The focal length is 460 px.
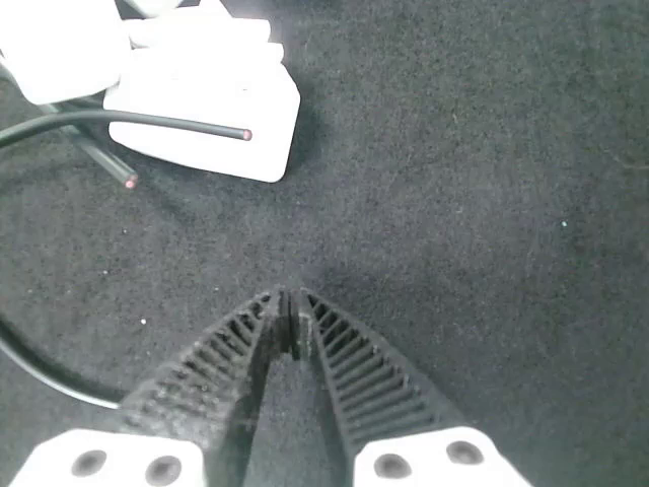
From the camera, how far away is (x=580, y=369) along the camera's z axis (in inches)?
5.02

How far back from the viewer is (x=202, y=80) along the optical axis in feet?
0.411

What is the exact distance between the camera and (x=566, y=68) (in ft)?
0.438

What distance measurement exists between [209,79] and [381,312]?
0.265 feet

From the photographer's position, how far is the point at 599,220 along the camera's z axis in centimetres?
13.0

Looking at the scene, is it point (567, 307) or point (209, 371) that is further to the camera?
point (567, 307)

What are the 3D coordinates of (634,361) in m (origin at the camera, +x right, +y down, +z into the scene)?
(0.087, 0.034, 0.126)

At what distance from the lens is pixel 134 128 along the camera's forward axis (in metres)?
0.127

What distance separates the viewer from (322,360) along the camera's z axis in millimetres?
100

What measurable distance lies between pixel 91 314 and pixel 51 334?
0.55 inches

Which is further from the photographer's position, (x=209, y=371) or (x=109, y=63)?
(x=109, y=63)

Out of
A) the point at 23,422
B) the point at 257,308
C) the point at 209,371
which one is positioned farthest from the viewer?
the point at 23,422

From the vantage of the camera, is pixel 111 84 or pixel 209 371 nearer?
pixel 209 371

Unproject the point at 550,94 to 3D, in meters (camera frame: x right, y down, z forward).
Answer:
(0.067, -0.041, 0.134)

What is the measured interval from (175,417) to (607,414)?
0.114m

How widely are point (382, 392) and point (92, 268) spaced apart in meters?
0.099

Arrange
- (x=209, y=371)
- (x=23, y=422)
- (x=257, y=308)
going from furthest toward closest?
1. (x=23, y=422)
2. (x=257, y=308)
3. (x=209, y=371)

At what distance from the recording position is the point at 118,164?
13.5cm

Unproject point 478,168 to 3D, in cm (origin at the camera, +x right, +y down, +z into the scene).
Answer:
(4.6, -2.0, 13.4)

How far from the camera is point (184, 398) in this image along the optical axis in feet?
0.288

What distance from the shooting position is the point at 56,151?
0.145 meters

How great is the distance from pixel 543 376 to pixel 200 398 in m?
0.094

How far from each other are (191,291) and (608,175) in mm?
125
